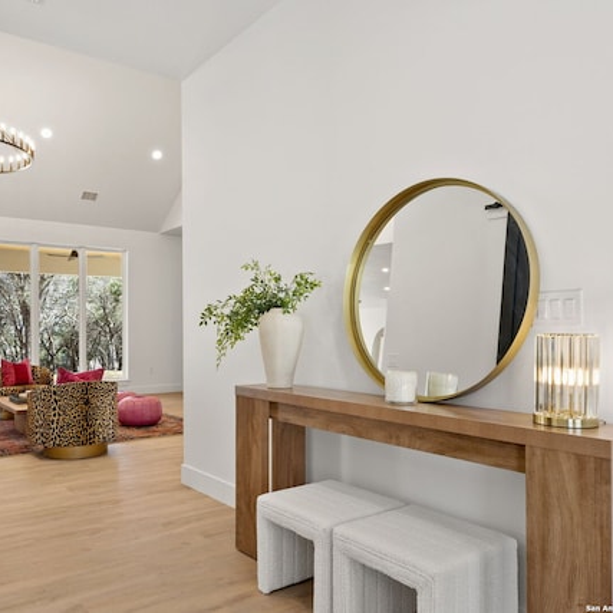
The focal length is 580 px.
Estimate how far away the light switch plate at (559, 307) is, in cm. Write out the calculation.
Opposite edges: (537, 307), (583, 307)
Real span ≈ 15.6 cm
Span in the image = 583 − 537 = 46 px
Depth = focal length × real span ÷ span in the image = 580 × 15.6 ÷ 46 = 196.7 cm
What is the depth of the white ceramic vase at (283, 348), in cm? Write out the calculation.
Opposite edges: (279, 308), (279, 388)
Real span ≈ 38.9 cm
Span in the image = 388 − 308 = 80 px
Depth = focal length × real span ÷ span in the image = 580 × 38.9 ÷ 80 = 282.0 cm
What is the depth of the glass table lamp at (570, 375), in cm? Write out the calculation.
Opposite edges: (567, 332), (567, 429)
Real span ≈ 29.5 cm
Span in the image = 429 − 332 = 97 px
Depth = focal length × real span ÷ span in the image = 580 × 29.5 ÷ 97 = 176.4 cm
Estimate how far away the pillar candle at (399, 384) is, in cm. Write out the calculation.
Opposite edges: (401, 370), (401, 404)
Real span ≈ 13.8 cm
Span in the image = 404 − 370 = 34 px
Depth = focal length × real span ÷ span in the image = 580 × 13.8 ÷ 34 = 235.4 cm
